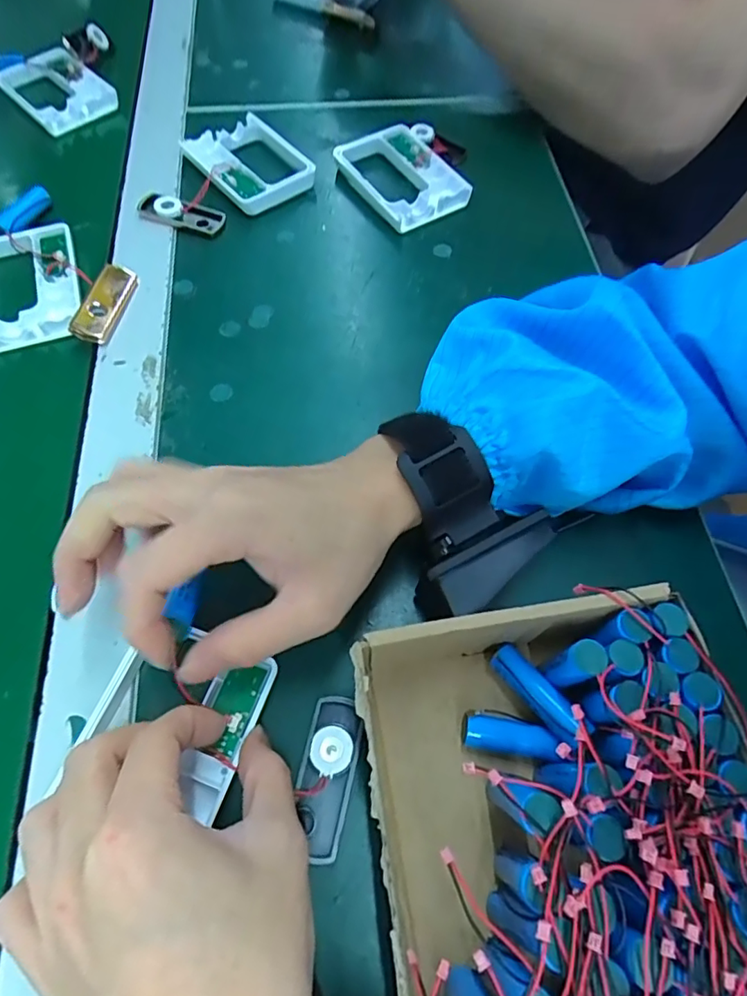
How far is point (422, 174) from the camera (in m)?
0.404
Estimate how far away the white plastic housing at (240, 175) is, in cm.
42.0
